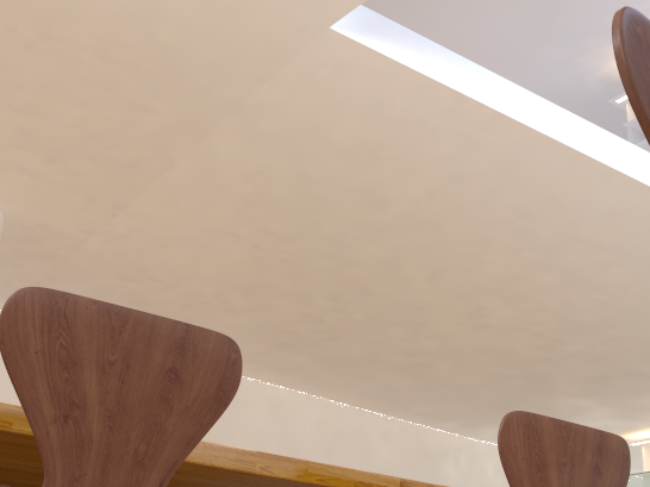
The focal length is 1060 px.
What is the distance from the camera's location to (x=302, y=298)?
314 inches

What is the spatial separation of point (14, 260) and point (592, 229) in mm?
4001

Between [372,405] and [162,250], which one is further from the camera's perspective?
[372,405]

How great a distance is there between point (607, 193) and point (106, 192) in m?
3.05

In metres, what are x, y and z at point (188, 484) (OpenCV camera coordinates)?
(-0.29, 0.51, 2.24)

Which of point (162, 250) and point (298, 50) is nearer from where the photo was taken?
point (298, 50)

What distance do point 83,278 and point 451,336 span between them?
286cm

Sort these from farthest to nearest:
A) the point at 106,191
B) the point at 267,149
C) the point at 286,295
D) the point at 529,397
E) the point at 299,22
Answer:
the point at 529,397, the point at 286,295, the point at 106,191, the point at 267,149, the point at 299,22

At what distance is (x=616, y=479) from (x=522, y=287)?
5335 mm

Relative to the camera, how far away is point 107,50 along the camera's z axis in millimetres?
5365

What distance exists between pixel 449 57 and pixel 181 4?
54.5 inches

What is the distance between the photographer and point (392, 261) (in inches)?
288

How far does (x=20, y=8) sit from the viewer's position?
5094 mm

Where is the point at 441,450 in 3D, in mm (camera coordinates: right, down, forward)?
(1184, 2120, 10649)

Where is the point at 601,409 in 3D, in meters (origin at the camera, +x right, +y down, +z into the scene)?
(2.58, 1.54, 9.61)

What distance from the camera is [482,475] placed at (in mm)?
10867

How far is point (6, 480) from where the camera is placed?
90.3 inches

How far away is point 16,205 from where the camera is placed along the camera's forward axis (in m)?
6.89

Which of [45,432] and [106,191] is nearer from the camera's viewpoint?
[45,432]

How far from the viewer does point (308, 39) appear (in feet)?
17.1

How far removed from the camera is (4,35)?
17.3ft

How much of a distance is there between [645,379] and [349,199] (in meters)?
3.67

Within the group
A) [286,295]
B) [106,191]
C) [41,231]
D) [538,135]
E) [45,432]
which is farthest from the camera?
[286,295]
